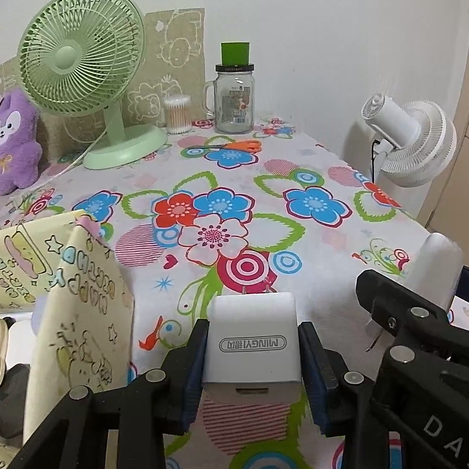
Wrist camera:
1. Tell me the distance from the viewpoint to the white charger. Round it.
4 inches
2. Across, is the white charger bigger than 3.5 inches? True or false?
false
